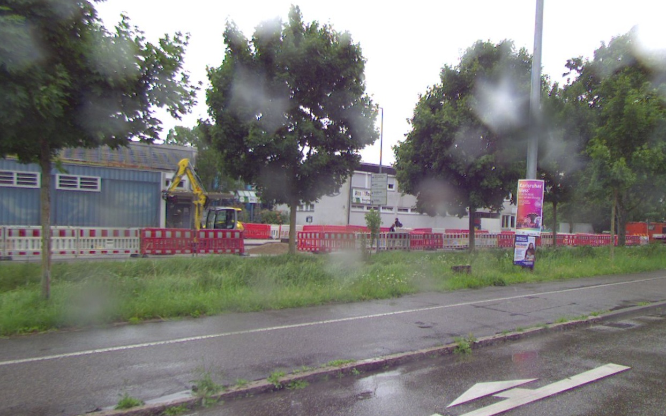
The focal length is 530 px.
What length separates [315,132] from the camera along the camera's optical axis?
58.6ft

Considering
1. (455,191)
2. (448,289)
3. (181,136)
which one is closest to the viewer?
(448,289)

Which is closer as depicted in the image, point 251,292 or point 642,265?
point 251,292

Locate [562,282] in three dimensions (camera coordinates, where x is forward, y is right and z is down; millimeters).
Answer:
(13707, 6096, 1913)

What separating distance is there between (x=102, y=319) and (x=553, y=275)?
12.3 m

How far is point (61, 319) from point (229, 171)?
12.7 m

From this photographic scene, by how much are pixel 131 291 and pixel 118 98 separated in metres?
3.20

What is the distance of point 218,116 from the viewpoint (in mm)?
17998

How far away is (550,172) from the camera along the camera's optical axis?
31145 millimetres

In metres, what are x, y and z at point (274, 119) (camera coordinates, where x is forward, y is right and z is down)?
(19.32, -2.07, -3.05)

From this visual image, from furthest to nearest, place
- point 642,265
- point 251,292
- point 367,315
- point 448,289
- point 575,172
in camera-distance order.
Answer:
1. point 575,172
2. point 642,265
3. point 448,289
4. point 251,292
5. point 367,315

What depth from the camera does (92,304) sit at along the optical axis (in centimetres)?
808

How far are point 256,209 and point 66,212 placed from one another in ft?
76.4

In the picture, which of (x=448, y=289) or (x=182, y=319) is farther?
(x=448, y=289)

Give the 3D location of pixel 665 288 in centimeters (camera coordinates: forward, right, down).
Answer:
(1297, 842, 196)

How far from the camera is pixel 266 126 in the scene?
1816 centimetres

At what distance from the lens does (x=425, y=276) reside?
12360mm

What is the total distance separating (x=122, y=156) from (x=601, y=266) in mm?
27206

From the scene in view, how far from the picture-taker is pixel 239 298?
8.99 m

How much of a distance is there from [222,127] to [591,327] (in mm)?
13142

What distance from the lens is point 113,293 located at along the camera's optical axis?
8.03m

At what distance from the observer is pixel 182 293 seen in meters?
9.61

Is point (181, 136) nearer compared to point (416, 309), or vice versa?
point (416, 309)
